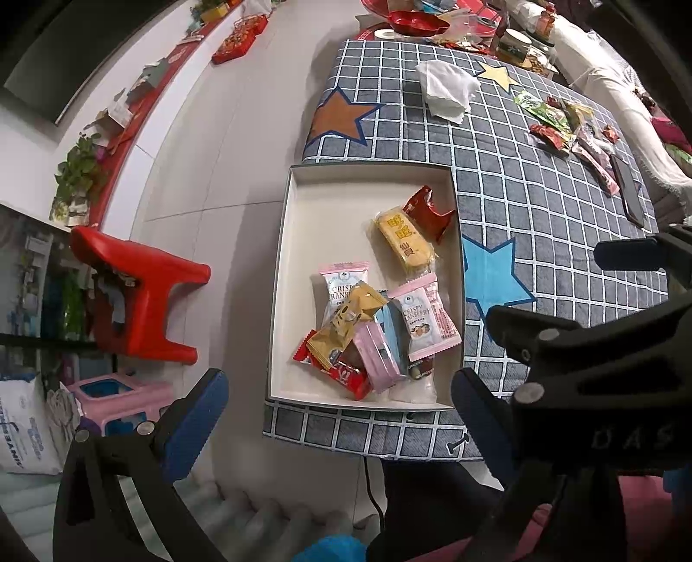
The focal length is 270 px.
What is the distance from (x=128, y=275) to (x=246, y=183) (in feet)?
1.989

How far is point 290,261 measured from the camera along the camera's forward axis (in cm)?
32.0

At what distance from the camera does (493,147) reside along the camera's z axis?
1.018ft

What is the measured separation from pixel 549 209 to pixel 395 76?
35.1 centimetres

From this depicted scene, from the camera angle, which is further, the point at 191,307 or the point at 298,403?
the point at 191,307

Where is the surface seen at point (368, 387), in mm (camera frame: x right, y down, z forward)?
(31, 100, 272)

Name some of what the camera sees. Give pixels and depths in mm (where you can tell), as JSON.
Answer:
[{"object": "pink stool", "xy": [117, 403]}, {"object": "yellow rice-cracker pack", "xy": [404, 245], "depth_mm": 281}, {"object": "red stool", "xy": [139, 294], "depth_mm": 642}, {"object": "shallow white box", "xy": [303, 241], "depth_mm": 322}, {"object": "red wrapper", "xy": [427, 212], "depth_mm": 280}, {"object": "crumpled white cloth", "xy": [447, 89], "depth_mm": 296}]

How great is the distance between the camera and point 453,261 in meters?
0.283

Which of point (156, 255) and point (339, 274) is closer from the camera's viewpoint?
point (339, 274)

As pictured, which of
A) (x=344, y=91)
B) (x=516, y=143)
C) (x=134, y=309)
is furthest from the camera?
(x=134, y=309)

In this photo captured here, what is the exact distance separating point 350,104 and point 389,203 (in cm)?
20.7

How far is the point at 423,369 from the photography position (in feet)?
0.847

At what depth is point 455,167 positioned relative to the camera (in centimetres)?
31.4

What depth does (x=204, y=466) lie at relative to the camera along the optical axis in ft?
2.714

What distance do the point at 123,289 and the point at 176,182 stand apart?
0.680 metres

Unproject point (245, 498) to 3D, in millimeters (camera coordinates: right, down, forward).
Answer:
(-369, 800, 766)

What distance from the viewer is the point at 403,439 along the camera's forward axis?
0.875 feet

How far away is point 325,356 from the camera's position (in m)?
0.270
